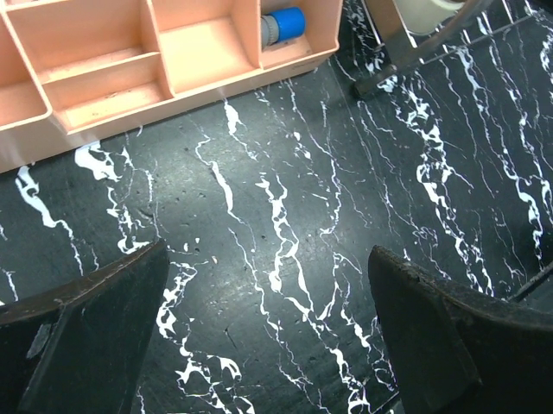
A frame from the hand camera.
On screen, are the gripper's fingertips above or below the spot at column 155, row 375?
above

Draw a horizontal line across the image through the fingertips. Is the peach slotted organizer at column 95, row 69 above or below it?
above

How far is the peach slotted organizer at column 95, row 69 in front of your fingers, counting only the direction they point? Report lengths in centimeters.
13.5 centimeters

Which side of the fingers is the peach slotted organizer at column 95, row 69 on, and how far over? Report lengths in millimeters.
left: 117 millimeters

